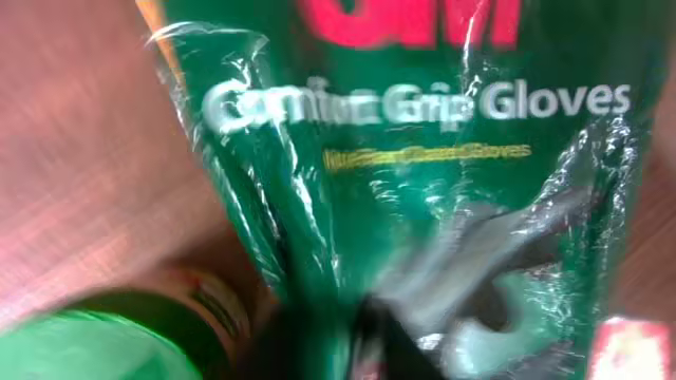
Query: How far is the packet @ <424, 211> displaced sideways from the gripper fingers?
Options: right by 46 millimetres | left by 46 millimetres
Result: right by 46 millimetres
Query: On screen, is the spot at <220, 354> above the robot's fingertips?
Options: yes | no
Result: no
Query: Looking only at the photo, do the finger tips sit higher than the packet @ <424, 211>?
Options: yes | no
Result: no
